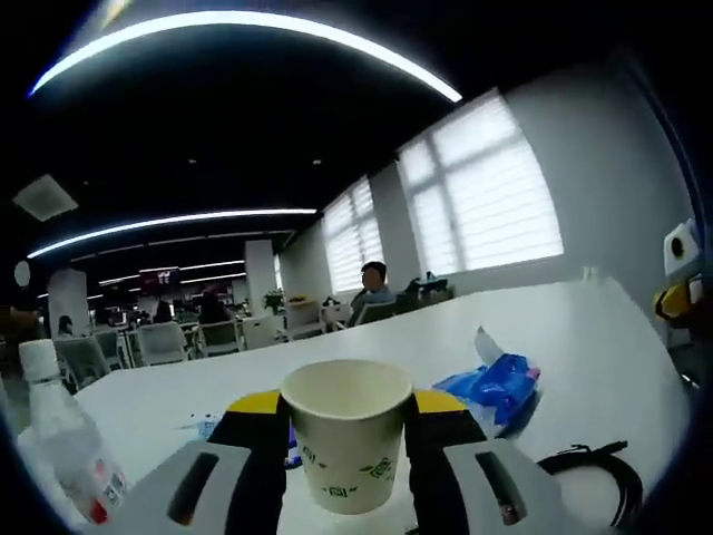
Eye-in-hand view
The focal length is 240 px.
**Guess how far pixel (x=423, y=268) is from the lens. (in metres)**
About 3.00 m from the camera.

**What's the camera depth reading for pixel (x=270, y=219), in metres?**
Roughly 5.12 m.

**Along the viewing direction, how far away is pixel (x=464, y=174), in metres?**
2.28 m.

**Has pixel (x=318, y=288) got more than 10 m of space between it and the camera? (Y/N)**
N

